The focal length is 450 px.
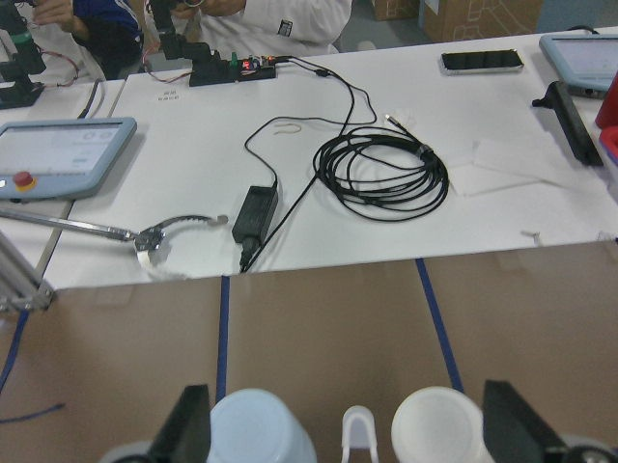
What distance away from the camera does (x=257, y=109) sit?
921mm

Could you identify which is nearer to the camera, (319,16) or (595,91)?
(595,91)

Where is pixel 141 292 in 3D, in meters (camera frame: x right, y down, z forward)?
(-0.209, 0.077, 0.542)

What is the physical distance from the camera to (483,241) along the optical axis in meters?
0.651

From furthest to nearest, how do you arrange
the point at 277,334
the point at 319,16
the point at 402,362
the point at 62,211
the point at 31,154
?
1. the point at 319,16
2. the point at 31,154
3. the point at 62,211
4. the point at 277,334
5. the point at 402,362

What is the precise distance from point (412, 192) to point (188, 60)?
0.668m

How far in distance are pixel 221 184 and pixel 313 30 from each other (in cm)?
65.8

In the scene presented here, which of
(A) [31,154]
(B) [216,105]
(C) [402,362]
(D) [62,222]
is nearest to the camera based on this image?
(C) [402,362]

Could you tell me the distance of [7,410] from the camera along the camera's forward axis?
457mm

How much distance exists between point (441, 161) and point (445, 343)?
1.235ft

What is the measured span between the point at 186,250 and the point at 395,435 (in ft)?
1.574

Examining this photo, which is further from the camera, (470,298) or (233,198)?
(233,198)

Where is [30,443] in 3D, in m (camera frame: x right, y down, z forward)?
(-0.278, 0.210, 0.434)

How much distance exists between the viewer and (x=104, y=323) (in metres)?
0.517

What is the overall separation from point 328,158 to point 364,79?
0.932 ft

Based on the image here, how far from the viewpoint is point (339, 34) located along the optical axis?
1.265 m

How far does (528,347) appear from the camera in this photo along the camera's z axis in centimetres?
45.8

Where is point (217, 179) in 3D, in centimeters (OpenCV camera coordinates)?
(-16.9, -8.6, 78.4)

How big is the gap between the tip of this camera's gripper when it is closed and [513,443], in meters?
0.057

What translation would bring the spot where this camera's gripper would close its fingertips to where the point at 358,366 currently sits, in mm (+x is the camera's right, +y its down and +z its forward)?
(35, 81, 300)

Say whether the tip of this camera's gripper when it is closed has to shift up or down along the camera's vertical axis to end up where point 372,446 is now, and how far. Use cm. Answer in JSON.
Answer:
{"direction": "down", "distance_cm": 7.4}

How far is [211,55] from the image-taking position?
0.985 metres

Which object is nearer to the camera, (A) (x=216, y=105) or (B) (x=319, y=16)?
(A) (x=216, y=105)

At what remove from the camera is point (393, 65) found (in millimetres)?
1000

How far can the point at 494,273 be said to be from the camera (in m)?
0.521

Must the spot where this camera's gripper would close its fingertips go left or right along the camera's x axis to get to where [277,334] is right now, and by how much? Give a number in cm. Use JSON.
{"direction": "left", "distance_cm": 5.1}

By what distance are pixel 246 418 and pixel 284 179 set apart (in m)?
0.533
